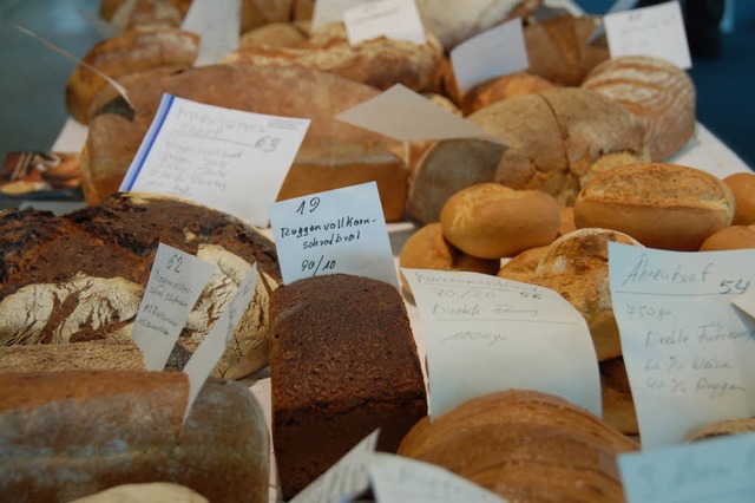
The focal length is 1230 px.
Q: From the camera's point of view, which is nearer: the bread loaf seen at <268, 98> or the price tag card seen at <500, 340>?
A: price tag card
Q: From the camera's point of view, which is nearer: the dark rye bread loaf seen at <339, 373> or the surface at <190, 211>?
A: dark rye bread loaf seen at <339, 373>
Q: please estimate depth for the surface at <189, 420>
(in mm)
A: 673
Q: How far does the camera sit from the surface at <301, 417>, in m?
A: 0.735
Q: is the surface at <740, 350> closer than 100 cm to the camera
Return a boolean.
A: True
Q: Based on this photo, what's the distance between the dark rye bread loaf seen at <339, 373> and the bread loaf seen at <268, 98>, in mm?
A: 456
